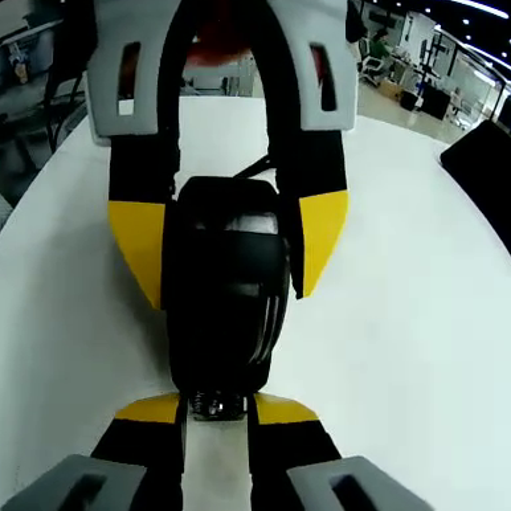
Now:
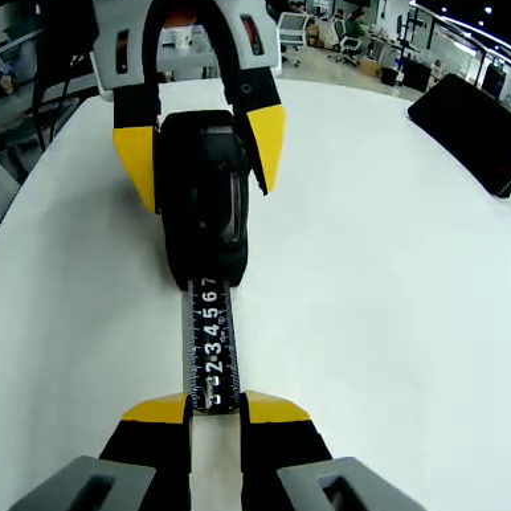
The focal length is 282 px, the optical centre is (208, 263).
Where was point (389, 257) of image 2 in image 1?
[413, 348]
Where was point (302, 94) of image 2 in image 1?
hidden
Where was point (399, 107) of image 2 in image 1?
[430, 150]
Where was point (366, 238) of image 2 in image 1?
[392, 326]
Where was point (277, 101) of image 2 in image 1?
[342, 184]
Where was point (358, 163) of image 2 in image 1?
[390, 223]
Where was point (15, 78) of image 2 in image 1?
[29, 68]
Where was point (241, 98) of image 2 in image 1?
[294, 175]
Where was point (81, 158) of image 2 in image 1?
[82, 182]
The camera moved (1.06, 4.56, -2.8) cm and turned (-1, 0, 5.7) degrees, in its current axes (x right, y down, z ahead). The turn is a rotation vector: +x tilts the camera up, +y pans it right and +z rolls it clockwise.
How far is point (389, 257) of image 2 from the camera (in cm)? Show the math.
In image 1: (413, 348)
Lens distortion: too large to triangulate
Estimated depth ≈ 17.5 cm
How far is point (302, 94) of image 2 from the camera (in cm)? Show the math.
In image 1: hidden, so can't triangulate
Estimated depth ≈ 37.4 cm
